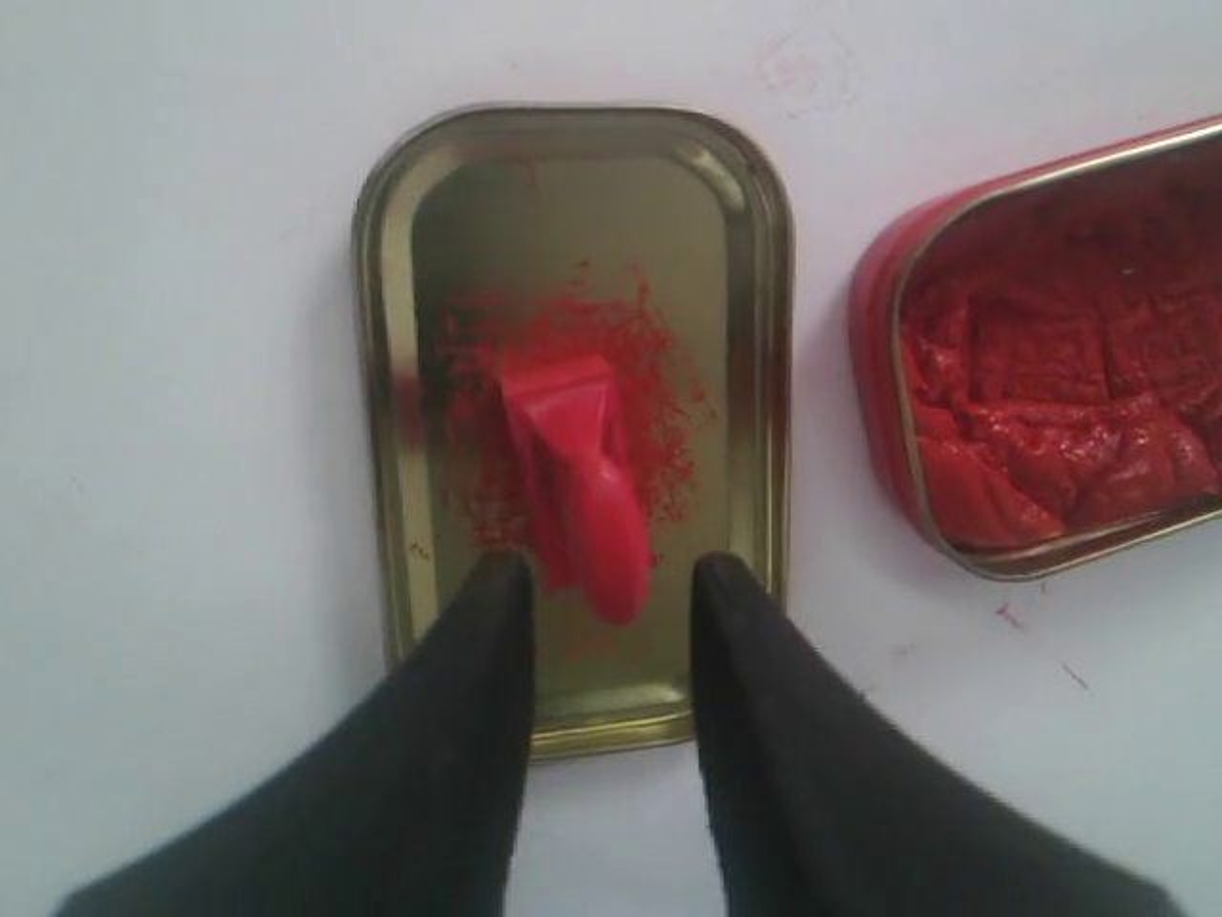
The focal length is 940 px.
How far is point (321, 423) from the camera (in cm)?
19.2
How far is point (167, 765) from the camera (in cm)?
19.6
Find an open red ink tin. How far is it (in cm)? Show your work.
Location: (1070, 365)
Edges: (1016, 176), (1117, 548)
Size in pixels = √((1117 - 1016)² + (548 - 176)²) = 385 px
Actual size ≈ 8.8 cm
Distance = focal length · actual size / size in pixels = 940 · 8.8 / 385 = 21.5 cm
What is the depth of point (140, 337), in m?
0.183
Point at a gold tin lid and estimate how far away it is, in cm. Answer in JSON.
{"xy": [757, 287], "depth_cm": 20.3}
